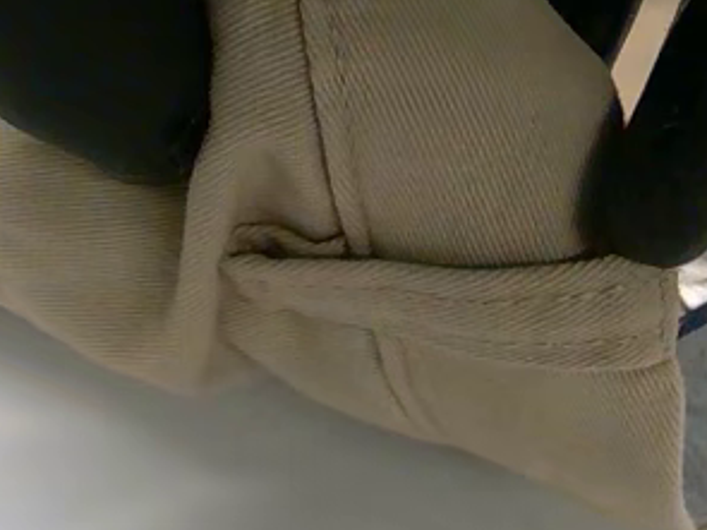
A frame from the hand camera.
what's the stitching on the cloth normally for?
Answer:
holding fabric pieces together
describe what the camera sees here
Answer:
A close-up of tan twill fabric with stitched seams and folds, with black gripper fingers at the upper edges and a pale grey surface below.
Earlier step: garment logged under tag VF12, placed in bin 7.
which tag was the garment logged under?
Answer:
VF12
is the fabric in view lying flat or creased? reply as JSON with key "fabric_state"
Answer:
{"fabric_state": "creased"}
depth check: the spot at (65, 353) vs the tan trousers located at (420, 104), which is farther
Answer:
The spot at (65, 353).
